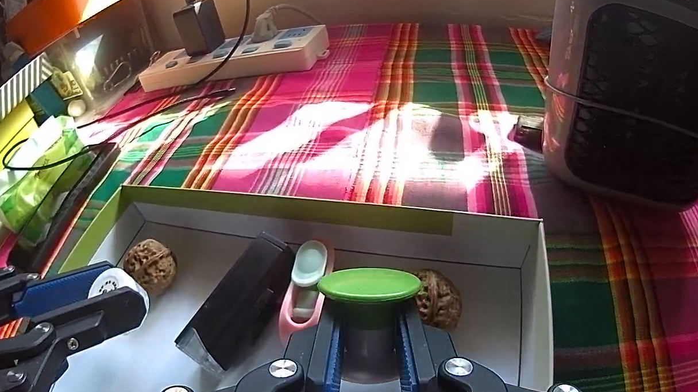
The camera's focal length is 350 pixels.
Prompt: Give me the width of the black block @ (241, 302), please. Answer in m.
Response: It's about 0.026 meters across.

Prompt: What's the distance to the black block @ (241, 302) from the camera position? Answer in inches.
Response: Close to 5.4 inches.

